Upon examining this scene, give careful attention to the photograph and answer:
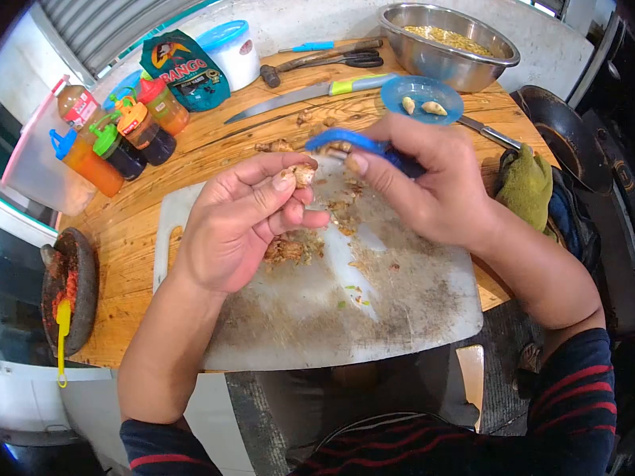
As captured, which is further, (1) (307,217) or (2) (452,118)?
(2) (452,118)

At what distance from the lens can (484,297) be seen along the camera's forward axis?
22.5cm

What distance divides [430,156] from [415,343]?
0.583 ft

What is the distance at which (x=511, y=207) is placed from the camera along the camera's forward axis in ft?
0.734

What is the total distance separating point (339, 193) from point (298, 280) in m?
0.109

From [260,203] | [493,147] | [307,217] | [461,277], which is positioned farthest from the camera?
[493,147]

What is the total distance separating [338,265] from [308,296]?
0.146ft

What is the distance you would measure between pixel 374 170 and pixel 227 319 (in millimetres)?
213

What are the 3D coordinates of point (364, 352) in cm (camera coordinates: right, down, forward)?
(4.6, 11.2, 21.8)

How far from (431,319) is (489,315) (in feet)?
3.415

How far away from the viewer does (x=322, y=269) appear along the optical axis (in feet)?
0.830

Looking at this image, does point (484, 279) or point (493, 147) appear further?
point (493, 147)

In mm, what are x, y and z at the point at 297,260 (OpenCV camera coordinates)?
(-21, 23, 257)

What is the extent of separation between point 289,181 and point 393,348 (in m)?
0.181

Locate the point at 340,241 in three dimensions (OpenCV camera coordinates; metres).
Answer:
(0.024, 0.004, 0.261)

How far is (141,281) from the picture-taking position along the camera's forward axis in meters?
0.287

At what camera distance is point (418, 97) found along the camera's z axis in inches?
12.84

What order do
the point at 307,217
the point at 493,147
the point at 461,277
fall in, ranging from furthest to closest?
the point at 493,147 → the point at 461,277 → the point at 307,217

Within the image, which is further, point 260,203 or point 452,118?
point 452,118

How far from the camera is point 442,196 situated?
141mm

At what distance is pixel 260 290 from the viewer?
254mm

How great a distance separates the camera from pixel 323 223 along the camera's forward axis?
0.183 meters

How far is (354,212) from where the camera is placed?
0.268 meters
